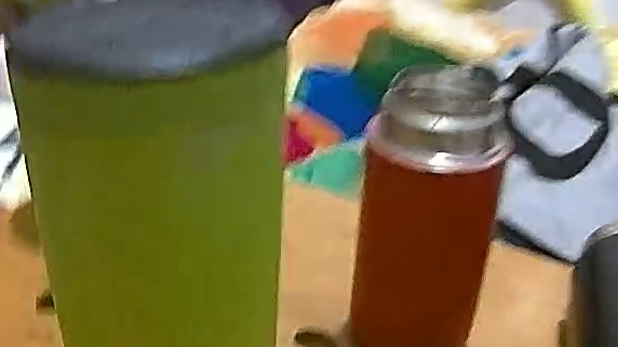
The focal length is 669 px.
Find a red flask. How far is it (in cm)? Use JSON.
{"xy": [425, 222], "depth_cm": 26.1}
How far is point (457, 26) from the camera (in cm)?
98.3
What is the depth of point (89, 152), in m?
0.13
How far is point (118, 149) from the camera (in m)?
0.13
